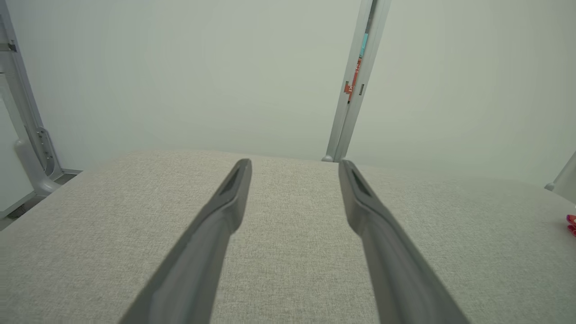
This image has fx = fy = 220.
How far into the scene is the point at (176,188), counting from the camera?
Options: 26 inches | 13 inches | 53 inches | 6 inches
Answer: 13 inches
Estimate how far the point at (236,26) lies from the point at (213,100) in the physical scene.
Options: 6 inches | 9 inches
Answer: 9 inches
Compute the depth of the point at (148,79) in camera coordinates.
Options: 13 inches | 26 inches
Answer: 26 inches
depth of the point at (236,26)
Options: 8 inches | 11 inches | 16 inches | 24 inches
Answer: 24 inches
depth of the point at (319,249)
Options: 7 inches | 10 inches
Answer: 10 inches
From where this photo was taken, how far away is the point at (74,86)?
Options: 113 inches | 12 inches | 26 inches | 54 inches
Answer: 26 inches
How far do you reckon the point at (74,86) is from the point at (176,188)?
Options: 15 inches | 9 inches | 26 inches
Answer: 26 inches
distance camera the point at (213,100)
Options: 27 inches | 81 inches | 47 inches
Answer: 27 inches
